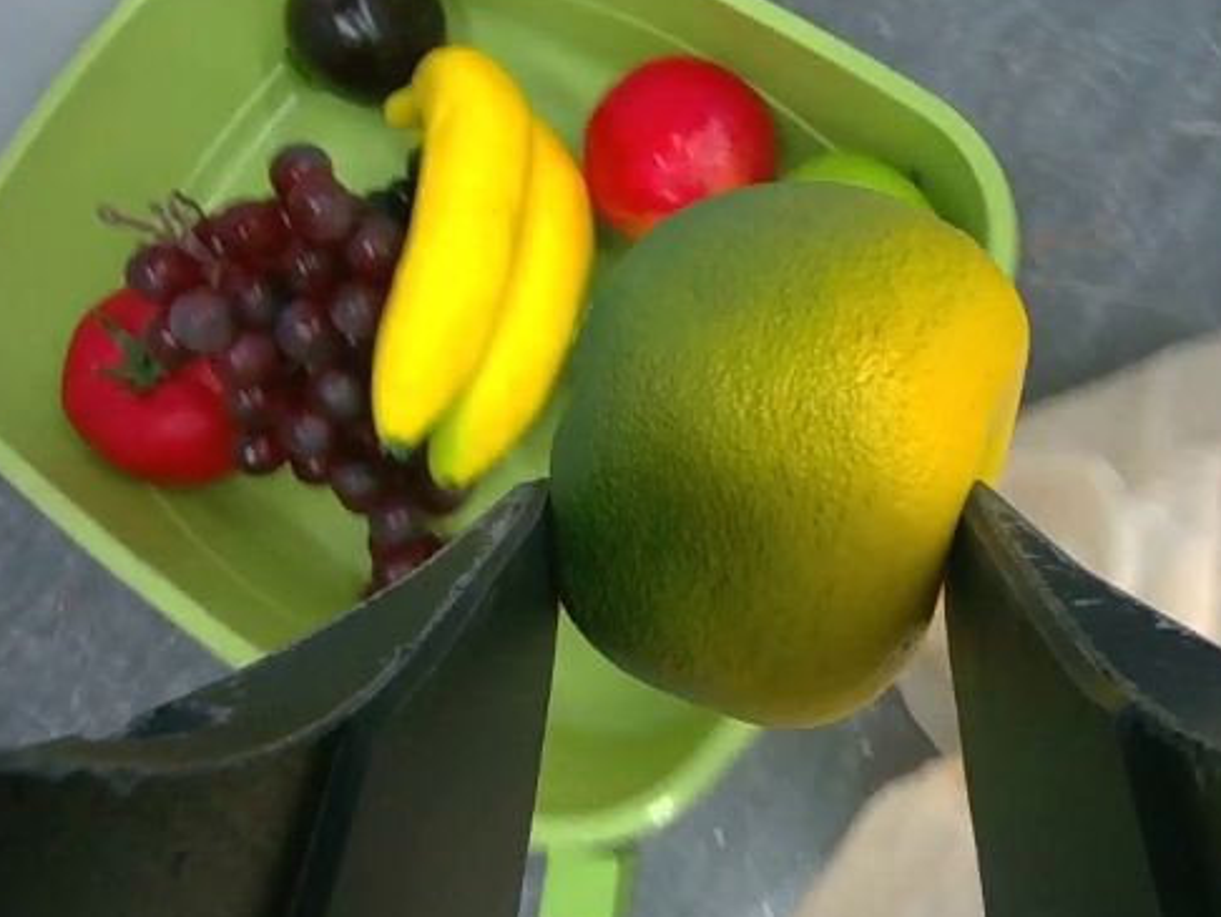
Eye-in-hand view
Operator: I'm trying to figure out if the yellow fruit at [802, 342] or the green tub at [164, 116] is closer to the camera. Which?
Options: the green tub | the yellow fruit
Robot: the yellow fruit
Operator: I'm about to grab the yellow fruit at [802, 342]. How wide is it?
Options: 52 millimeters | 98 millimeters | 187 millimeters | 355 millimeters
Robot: 52 millimeters
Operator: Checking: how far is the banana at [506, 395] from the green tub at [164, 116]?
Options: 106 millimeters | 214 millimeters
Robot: 214 millimeters
